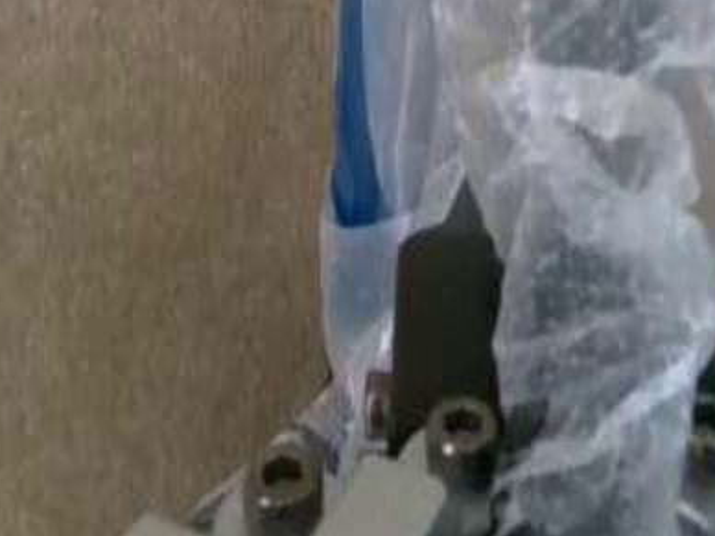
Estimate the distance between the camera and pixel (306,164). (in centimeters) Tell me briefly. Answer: Roughly 35.8 cm from the viewpoint.
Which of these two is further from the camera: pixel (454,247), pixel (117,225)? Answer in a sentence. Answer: Pixel (117,225) sits farther back.
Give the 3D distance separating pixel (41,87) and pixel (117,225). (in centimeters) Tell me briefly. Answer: roughly 4.6 cm
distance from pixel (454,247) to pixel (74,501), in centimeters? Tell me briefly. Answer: approx 25.0 cm
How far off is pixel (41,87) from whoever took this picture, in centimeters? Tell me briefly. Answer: Maybe 33.6 cm.
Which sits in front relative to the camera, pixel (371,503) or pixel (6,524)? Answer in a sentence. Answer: Pixel (371,503) is nearer.
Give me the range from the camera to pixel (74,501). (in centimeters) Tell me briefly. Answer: Depth: 33.4 cm.
